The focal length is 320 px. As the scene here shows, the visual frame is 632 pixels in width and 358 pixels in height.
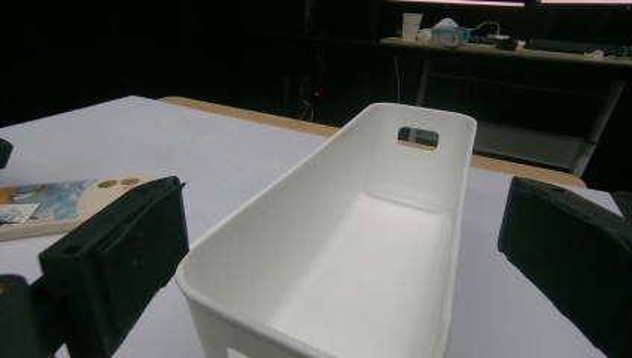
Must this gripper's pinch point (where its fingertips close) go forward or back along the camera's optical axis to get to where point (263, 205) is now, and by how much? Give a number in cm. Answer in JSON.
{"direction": "forward", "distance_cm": 6.2}

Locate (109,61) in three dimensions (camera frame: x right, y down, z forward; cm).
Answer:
(-78.1, -45.5, 123.2)

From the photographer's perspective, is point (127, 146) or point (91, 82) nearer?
point (127, 146)

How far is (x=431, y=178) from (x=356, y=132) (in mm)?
100

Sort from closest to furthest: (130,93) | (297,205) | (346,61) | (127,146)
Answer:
(297,205) < (127,146) < (130,93) < (346,61)

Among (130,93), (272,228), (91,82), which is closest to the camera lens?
(272,228)

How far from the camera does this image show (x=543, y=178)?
1.440 feet

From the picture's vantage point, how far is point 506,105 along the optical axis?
5.102 feet

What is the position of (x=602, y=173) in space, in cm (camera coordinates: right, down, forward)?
(157.7, -3.2, 173.0)

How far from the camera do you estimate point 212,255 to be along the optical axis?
145 millimetres

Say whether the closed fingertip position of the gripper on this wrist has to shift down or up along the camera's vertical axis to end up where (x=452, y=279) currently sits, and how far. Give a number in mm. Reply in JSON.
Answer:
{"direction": "down", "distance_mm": 33}

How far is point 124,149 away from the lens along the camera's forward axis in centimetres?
43.5

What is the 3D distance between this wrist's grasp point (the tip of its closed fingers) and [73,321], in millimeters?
77

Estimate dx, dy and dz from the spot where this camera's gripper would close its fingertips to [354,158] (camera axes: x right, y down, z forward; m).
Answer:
(0.030, -0.023, 0.188)

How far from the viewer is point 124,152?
425 millimetres

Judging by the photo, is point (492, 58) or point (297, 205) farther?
point (492, 58)

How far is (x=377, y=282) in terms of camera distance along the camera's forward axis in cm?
24.2

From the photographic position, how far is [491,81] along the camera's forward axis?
5.025 feet

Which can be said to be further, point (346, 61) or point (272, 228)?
point (346, 61)

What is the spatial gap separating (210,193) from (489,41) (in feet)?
4.669

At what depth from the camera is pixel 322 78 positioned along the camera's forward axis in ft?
6.897

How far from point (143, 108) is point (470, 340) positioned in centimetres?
61.8

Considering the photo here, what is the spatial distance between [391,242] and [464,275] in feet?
0.205

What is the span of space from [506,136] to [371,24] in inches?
33.89

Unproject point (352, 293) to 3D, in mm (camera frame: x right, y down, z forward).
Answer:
(29, 82, 232)

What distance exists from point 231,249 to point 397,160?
8.90 inches

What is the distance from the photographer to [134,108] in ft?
1.953
